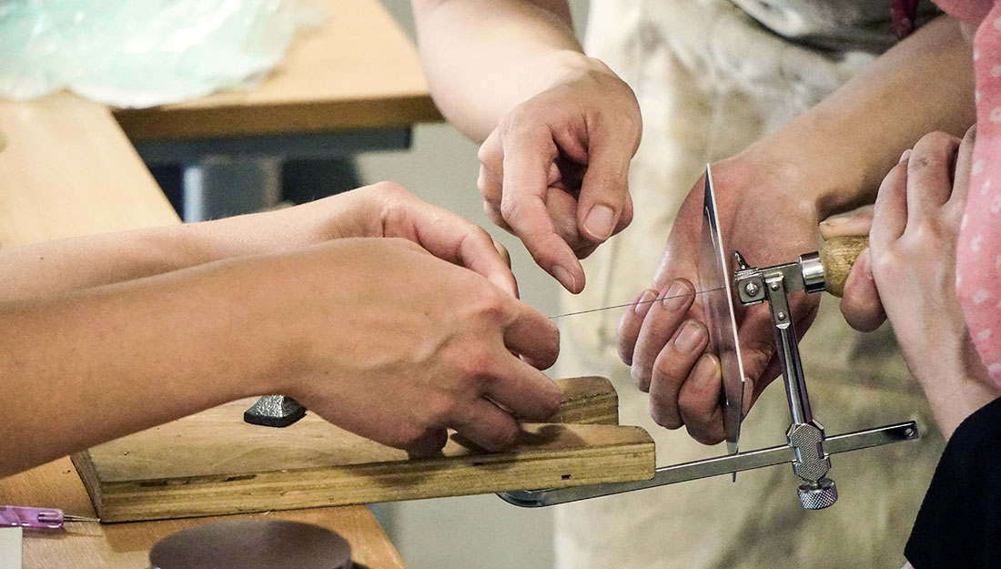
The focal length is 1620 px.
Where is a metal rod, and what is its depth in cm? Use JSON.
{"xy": [713, 466], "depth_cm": 73.2}
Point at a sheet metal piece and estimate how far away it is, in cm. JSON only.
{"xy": [721, 317], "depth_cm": 77.0}
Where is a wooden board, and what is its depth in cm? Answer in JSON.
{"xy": [346, 462], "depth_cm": 70.7}
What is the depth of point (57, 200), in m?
1.008
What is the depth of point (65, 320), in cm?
64.5
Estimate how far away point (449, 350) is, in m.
0.692
